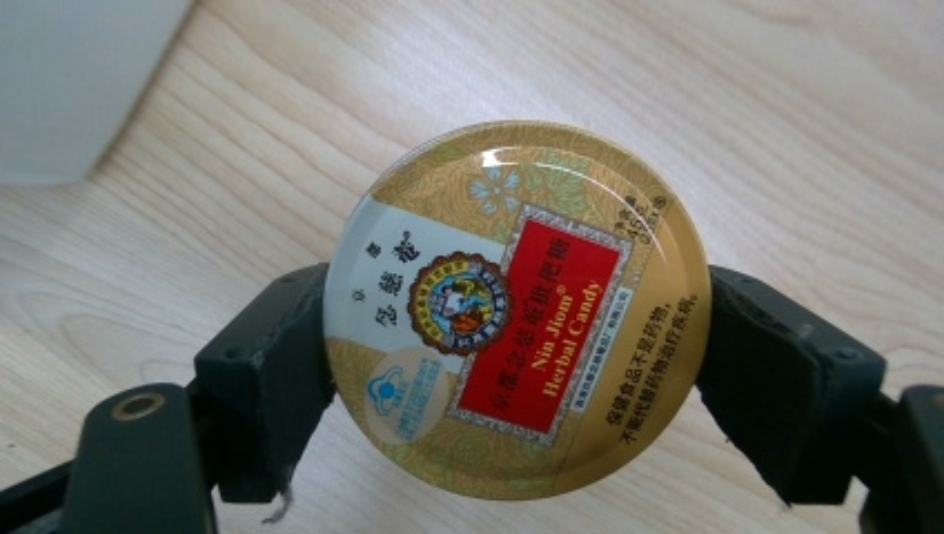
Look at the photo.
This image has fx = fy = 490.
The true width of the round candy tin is 6 centimetres.
